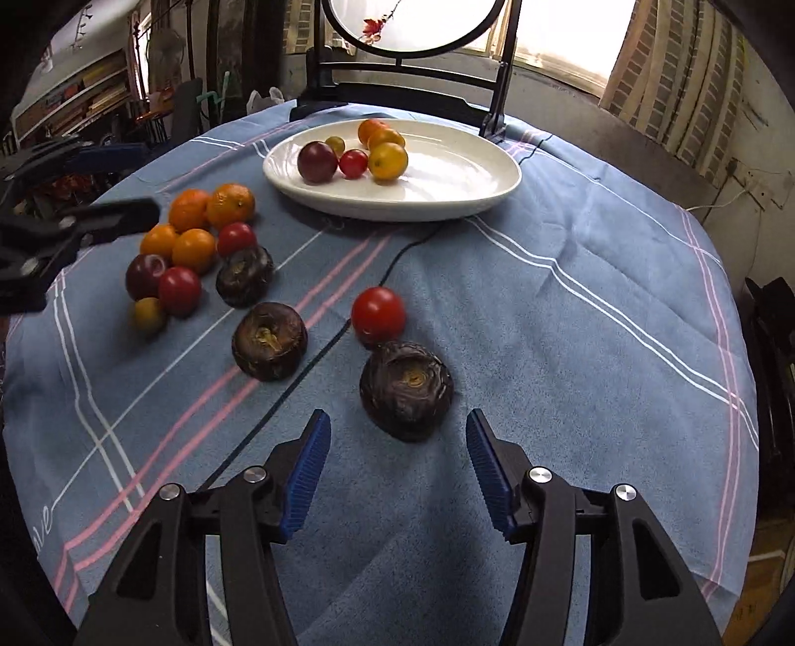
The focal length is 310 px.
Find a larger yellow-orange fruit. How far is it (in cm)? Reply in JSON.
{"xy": [189, 209], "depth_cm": 19.0}
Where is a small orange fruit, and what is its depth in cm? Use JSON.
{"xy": [194, 247], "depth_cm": 17.5}
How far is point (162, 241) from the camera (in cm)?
17.4
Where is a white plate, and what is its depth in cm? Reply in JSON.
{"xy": [456, 173], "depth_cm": 28.8}
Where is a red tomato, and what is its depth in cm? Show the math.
Position in the image: (379, 312)
Edge pixels: (351, 321), (404, 308)
Span in the image = √((404 − 351)² + (321 − 308)²) = 55 px
True span ≈ 2.8 cm
Distance = focal length × true span ÷ span in the image = 310 × 2.8 ÷ 55 = 15.8 cm
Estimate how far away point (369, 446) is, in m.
0.135
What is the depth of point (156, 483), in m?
0.104
